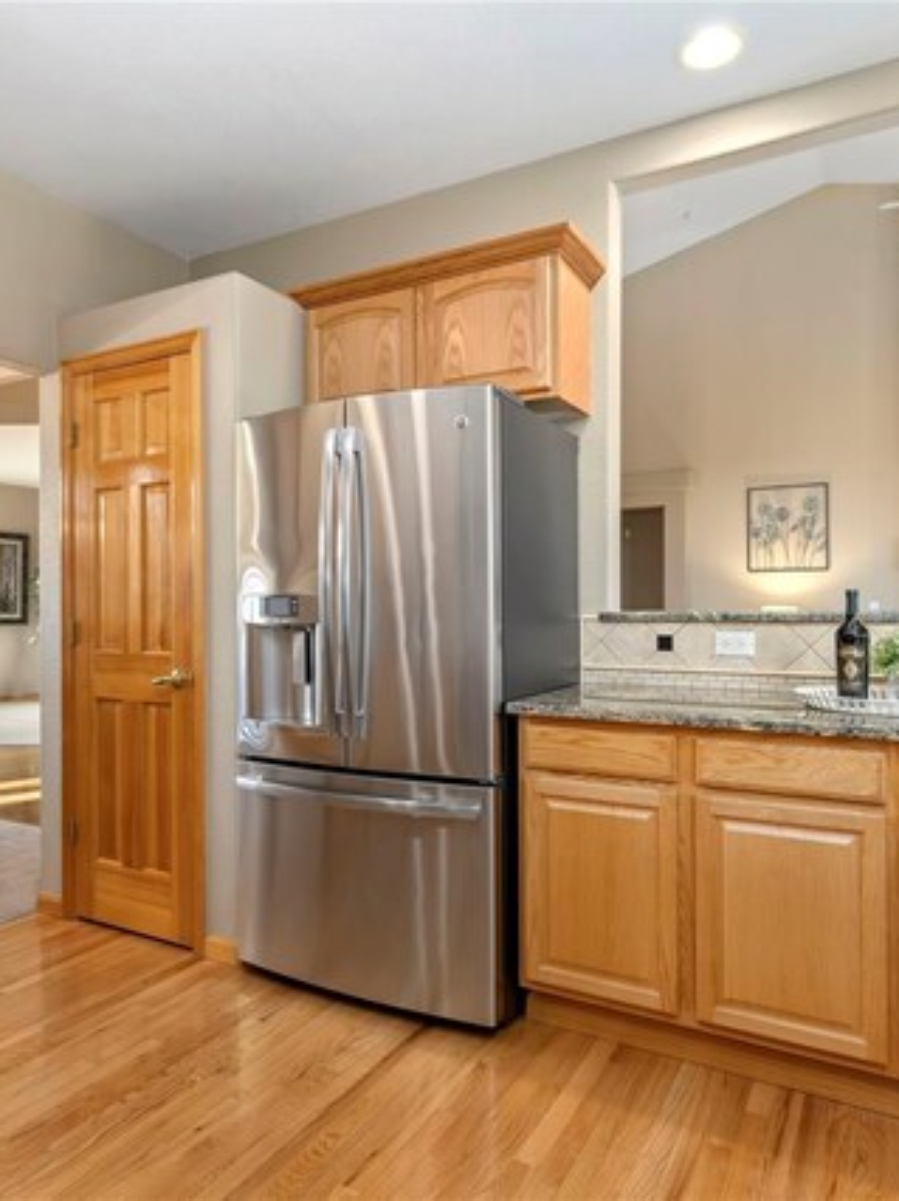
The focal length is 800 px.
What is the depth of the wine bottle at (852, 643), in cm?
224.2
